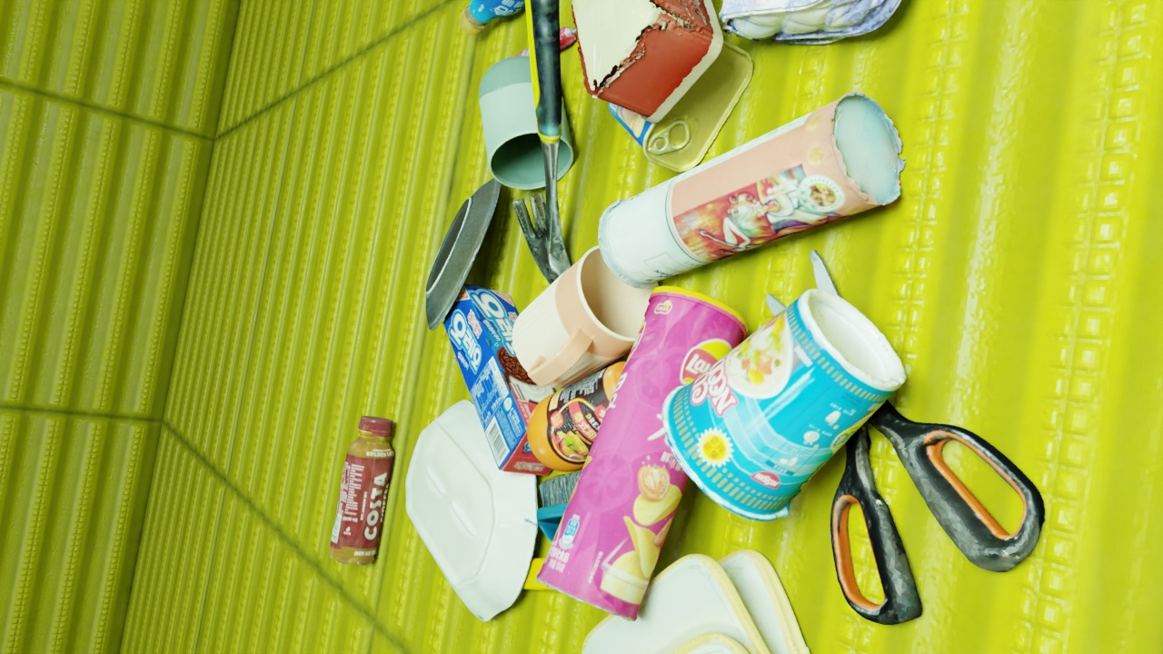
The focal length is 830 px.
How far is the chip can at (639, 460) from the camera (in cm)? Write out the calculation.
Edges: (707, 297), (584, 601)
Physical size across the view ≈ 21.8 cm
Size in the image = √((707 - 584)² + (601 - 297)²) = 328 px
Depth = focal length · physical size / size in the image = 830 · 21.8 / 328 = 55.2 cm
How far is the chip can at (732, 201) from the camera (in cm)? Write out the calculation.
Edges: (597, 242), (900, 138)
Physical size across the view ≈ 21.7 cm
Size in the image = √((900 - 597)² + (242 - 138)²) = 320 px
Depth = focal length · physical size / size in the image = 830 · 21.7 / 320 = 56.3 cm
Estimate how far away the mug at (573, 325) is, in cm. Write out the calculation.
Edges: (538, 385), (640, 288)
Physical size across the view ≈ 11.3 cm
Size in the image = √((640 - 538)² + (385 - 288)²) = 141 px
Depth = focal length · physical size / size in the image = 830 · 11.3 / 141 = 66.5 cm
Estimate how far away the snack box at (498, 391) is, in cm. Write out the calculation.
Edges: (470, 285), (543, 474)
Physical size across the view ≈ 19.3 cm
Size in the image = √((543 - 470)² + (474 - 285)²) = 203 px
Depth = focal length · physical size / size in the image = 830 · 19.3 / 203 = 78.9 cm
